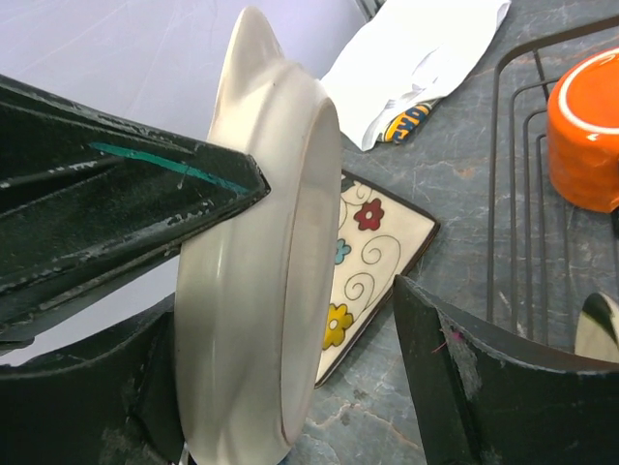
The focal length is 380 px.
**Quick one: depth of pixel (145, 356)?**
8.7 centimetres.

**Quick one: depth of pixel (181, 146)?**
9.9 centimetres.

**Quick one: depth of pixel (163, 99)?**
48.8 centimetres.

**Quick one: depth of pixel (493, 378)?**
7.0 centimetres.

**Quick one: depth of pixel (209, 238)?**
10.0 centimetres.

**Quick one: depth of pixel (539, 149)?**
36.3 centimetres.

